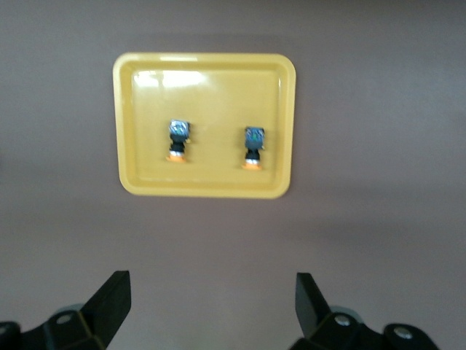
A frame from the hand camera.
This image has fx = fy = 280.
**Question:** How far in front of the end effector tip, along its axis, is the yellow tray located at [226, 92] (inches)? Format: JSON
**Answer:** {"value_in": 15.8}

